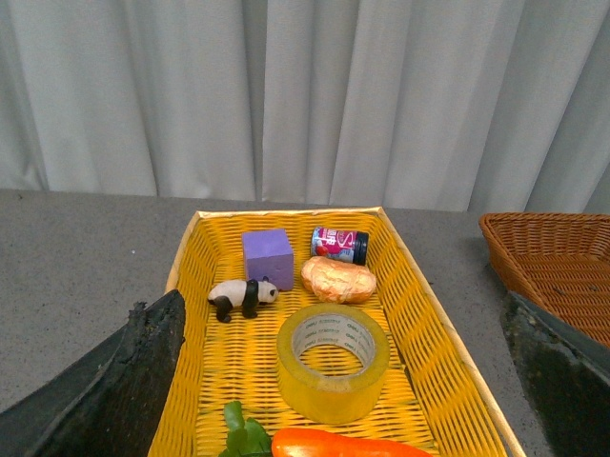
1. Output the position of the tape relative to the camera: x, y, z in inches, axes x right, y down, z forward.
(1.1, 5.7, 13.0)
